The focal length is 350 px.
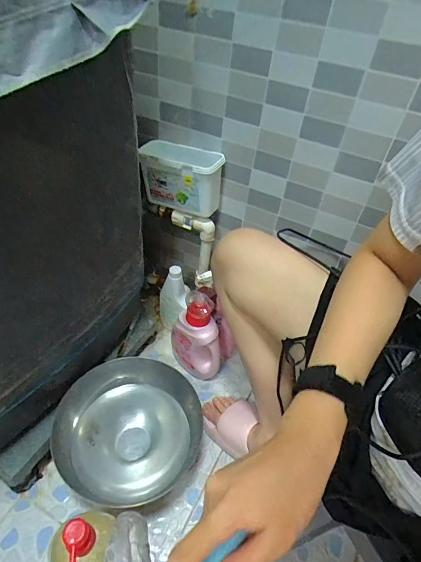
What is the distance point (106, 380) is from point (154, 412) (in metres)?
0.122

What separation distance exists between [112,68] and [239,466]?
0.603 meters

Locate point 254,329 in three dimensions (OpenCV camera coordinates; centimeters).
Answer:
(7.3, 8.1, 58.8)

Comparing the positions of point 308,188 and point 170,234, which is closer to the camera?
point 308,188

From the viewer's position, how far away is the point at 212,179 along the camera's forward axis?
2.295 ft

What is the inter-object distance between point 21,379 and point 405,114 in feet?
2.430

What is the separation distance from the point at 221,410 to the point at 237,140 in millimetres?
574

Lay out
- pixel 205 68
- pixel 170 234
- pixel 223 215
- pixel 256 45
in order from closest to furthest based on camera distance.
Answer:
pixel 256 45, pixel 205 68, pixel 223 215, pixel 170 234

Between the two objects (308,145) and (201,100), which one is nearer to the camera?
(308,145)

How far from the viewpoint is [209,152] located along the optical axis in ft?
2.385

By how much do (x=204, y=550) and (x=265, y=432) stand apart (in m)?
0.497

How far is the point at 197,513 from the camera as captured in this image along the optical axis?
2.221 feet

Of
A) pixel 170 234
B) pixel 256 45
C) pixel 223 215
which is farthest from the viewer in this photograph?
pixel 170 234

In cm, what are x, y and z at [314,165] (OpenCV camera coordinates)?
(19.2, -21.4, 65.4)

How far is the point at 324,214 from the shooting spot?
0.700 meters

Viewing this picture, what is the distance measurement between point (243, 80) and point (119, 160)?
28.4cm

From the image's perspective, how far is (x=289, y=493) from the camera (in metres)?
0.256

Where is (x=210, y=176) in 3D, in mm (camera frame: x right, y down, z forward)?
(0, -204, 691)

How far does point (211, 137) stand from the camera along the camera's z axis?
2.362ft

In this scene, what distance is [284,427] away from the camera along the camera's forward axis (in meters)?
0.293

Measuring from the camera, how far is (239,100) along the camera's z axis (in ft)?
2.171

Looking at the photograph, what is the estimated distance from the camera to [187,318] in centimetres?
75.9

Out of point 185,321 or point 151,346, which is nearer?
point 185,321
